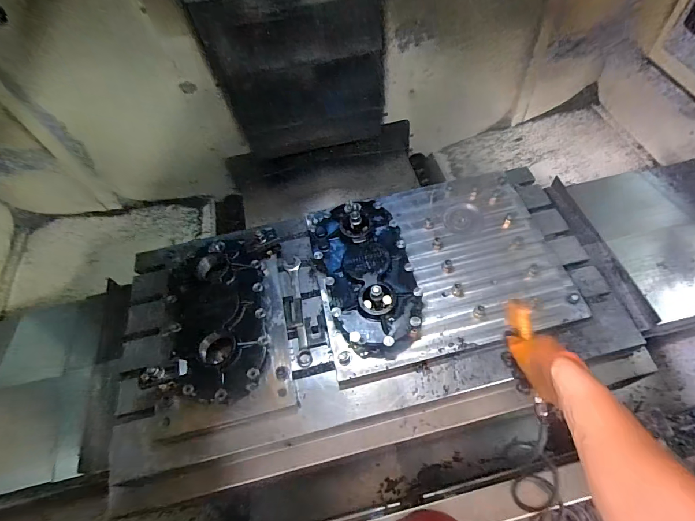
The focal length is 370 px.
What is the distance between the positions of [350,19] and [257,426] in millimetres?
1407

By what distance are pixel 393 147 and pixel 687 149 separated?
1.193 meters

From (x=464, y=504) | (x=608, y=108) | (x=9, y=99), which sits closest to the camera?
(x=464, y=504)

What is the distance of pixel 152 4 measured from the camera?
1310 millimetres

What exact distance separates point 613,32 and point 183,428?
214.0cm

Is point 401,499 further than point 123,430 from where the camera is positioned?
Yes

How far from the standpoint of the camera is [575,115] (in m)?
1.804

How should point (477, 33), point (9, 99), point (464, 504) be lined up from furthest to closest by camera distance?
point (477, 33), point (9, 99), point (464, 504)

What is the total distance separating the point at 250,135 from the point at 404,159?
678 millimetres

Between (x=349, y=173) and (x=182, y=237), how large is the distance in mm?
831

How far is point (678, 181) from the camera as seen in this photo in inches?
47.83

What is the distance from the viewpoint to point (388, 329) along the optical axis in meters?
0.811

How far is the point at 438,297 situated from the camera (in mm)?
889

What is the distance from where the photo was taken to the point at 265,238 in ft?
3.207

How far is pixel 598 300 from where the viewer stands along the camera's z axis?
0.805 metres

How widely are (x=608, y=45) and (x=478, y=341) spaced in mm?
1622

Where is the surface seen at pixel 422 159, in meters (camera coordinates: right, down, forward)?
(0.398, -0.529, 1.967)

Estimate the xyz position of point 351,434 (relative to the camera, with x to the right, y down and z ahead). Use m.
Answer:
(0.011, 0.401, 0.842)

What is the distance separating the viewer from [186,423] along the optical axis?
2.655 ft

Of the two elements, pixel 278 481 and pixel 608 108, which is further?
pixel 608 108

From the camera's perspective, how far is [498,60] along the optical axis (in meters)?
1.632

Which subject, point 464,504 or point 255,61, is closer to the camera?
point 464,504

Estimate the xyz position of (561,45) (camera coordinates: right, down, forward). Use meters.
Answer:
(0.979, -0.978, 1.680)
